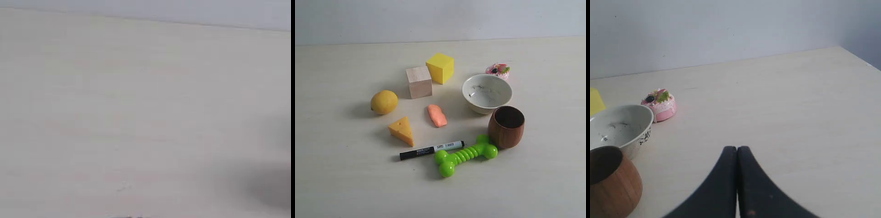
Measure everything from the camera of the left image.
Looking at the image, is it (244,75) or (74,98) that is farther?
(244,75)

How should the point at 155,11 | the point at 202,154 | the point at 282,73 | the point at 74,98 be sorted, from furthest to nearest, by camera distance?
the point at 155,11 > the point at 282,73 > the point at 74,98 > the point at 202,154

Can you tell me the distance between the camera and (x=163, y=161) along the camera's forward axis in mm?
416

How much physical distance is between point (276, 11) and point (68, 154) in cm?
40.0

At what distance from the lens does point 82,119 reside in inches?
18.15

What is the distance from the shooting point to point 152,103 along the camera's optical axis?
1.626 ft

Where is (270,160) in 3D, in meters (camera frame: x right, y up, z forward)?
(0.115, -0.048, 0.430)

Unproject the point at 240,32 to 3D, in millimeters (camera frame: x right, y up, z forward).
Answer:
(134, 107, 670)

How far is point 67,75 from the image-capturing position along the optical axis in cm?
53.1

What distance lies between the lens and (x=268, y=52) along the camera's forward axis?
2.037 ft

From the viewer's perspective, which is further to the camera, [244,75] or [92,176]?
[244,75]

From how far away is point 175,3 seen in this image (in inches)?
26.23

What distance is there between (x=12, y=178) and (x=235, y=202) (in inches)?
7.26

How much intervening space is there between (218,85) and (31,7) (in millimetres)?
308

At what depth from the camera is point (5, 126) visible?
44.2 centimetres

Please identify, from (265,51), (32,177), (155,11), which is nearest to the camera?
(32,177)

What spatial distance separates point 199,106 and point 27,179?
0.20m

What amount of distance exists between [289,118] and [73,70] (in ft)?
0.81

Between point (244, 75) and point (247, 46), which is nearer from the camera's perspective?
point (244, 75)

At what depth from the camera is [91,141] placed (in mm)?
432

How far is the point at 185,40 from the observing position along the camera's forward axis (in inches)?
25.00

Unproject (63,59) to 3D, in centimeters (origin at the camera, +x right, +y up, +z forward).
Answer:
(-9.8, 6.0, 56.3)

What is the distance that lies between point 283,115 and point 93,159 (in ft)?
0.70
